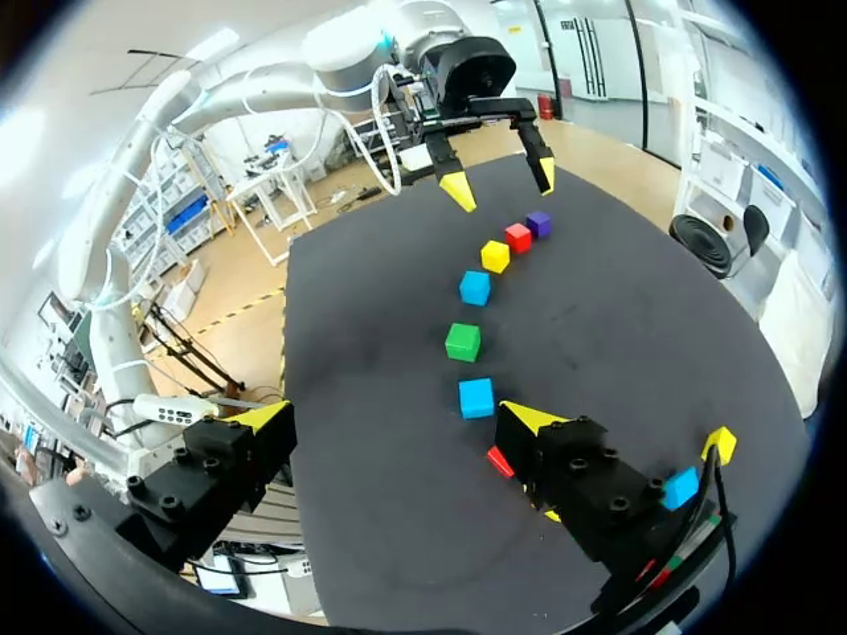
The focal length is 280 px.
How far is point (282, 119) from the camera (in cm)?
299.9
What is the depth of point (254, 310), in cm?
191.5
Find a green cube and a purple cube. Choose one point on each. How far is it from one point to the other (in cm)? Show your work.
Green cube: pixel (463, 340), depth ~ 29.0 cm
Purple cube: pixel (539, 224), depth ~ 38.5 cm
Offset across the image ~ 22.0 cm
Depth offset = 38.5 - 29.0 = 9.5 cm
Distance = sqrt(offset across the image**2 + depth offset**2) = sqrt(22.0**2 + 9.5**2) = 24.0 cm
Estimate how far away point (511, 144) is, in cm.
273.1
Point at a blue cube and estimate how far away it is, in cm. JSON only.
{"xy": [478, 390], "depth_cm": 24.8}
